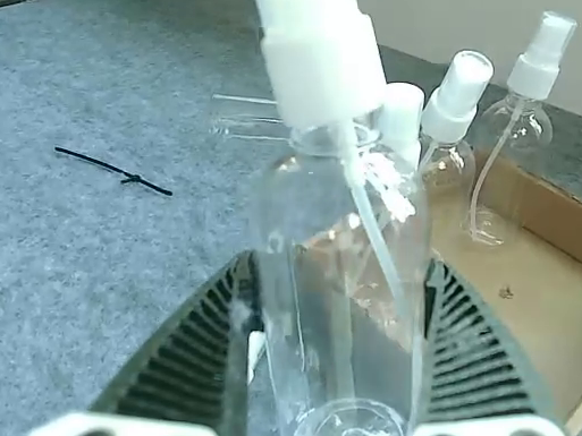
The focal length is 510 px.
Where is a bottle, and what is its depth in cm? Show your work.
Pixel: (513, 133)
Edges: (481, 116), (550, 139)
Size in the image = √((550 - 481)² + (139 - 116)²) = 73 px
Real size ≈ 4.1 cm
Distance from the camera = focal length · real size / size in the image = 510 · 4.1 / 73 = 28.6 cm
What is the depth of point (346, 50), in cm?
9.1
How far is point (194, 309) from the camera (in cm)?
9.9
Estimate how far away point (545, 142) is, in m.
0.288
